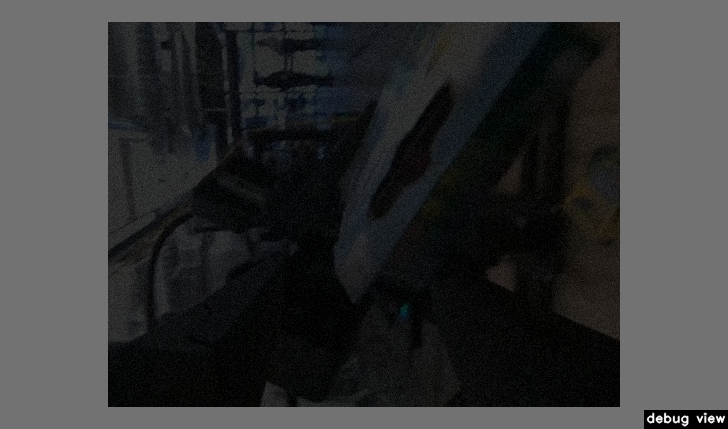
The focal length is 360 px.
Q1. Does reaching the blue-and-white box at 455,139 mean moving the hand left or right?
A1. right

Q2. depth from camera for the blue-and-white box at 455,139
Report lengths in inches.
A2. roughly 3.5 inches

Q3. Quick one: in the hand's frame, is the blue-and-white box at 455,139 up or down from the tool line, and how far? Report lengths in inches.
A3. 1.6 inches up

